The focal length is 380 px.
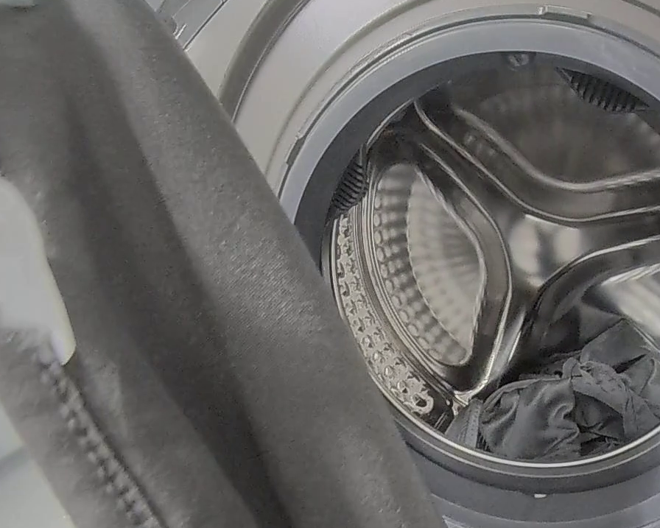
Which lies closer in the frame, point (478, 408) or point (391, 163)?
point (478, 408)

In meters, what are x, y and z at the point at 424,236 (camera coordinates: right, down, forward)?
(0.131, -0.041, 0.541)

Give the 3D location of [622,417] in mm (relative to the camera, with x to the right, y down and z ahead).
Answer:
(294, 131, 306)

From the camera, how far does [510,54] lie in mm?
171

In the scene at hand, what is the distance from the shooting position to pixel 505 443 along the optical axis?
1.135 feet

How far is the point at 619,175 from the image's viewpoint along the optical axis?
0.38 m

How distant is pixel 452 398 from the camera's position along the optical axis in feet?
1.78

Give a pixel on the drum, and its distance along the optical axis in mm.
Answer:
[564,400], 310 mm

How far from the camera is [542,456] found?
0.992ft

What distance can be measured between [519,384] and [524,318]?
0.11 meters

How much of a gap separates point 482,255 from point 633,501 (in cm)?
33.9

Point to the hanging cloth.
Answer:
(240, 453)

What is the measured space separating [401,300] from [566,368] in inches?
9.95

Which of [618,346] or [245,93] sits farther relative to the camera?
[618,346]

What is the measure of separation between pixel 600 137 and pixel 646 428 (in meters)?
0.31

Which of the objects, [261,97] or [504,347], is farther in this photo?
[504,347]

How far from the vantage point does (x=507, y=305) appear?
0.47 meters

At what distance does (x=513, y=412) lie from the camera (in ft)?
1.16

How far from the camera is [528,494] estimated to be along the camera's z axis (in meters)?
0.25
